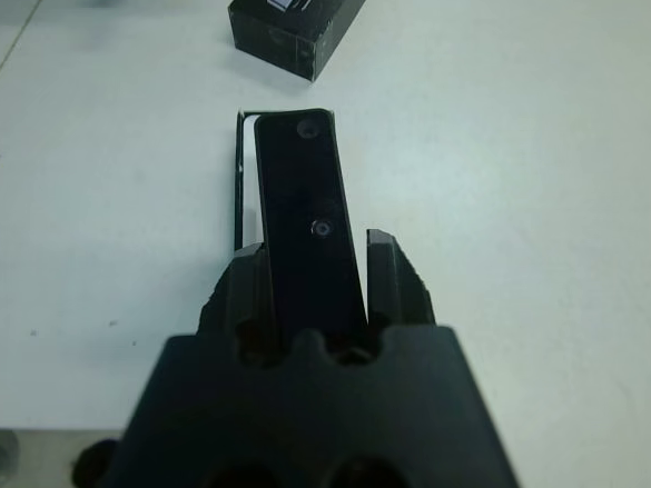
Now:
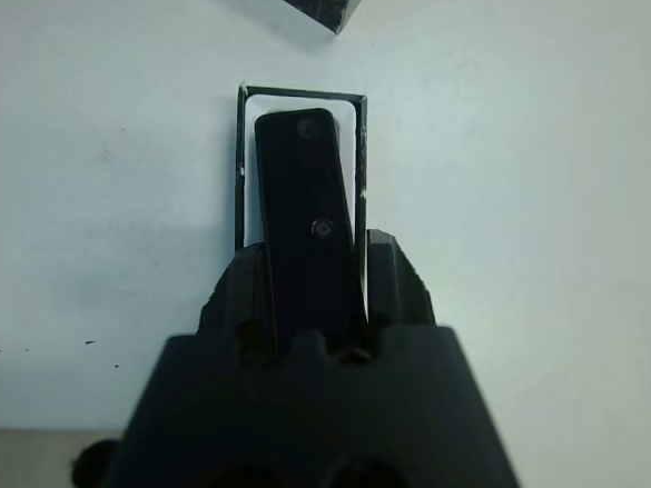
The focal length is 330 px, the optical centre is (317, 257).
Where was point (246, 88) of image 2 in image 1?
[243, 113]
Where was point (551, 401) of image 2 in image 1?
[557, 375]
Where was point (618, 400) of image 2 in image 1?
[632, 373]
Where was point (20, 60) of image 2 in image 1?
[78, 117]
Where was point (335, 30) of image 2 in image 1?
[311, 79]
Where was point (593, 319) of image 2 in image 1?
[581, 290]
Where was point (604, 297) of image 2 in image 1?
[587, 268]
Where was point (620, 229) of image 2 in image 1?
[586, 207]
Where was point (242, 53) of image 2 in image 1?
[241, 101]
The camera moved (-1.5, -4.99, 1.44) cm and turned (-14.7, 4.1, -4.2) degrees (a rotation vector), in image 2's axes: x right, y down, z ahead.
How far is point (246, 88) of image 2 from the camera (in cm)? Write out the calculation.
Match in image 1: (243, 113)
Lens distortion: small
Corrected for the turn = (243, 113) rotated by (14.7, -4.1, 4.2) degrees = (219, -15)
Disparity in y = -15 - 88 = -103 px
Pixels from centre = -15 - 257 = -272 px
Depth = (focal length * move down - pixels from centre * move ahead) / disparity = (330 * (-4.99) - (-272) * 1.44) / (-103) = (-1646.7 - (-391.68)) / (-103) = -1255.02 / (-103) = 12.2 cm
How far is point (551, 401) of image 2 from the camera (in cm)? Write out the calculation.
Match in image 1: (557, 375)
Lens distortion: small
Corrected for the turn = (557, 375) rotated by (14.7, -4.1, 4.2) degrees = (505, 297)
Disparity in y = 297 - 401 = -104 px
Pixels from centre = 297 - 257 = 40 px
Depth = (focal length * move down - pixels from centre * move ahead) / disparity = (330 * (-4.99) - 40 * 1.44) / (-104) = (-1646.7 - 57.6) / (-104) = -1704.3 / (-104) = 16.4 cm
